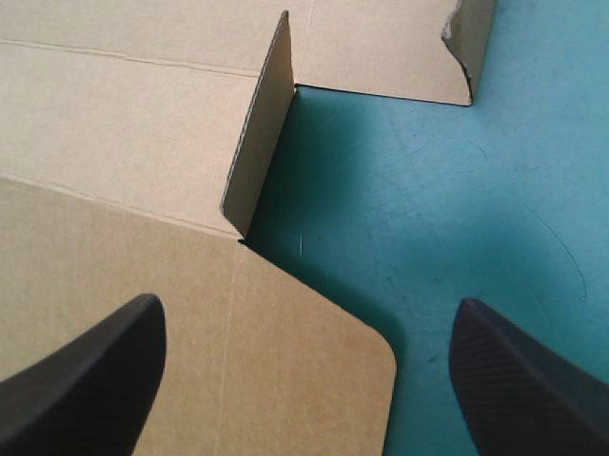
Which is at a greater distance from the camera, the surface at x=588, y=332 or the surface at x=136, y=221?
surface at x=136, y=221
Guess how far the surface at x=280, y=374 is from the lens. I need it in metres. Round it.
0.29
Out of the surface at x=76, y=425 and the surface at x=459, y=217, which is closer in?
surface at x=76, y=425
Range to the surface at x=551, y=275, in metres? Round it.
0.23
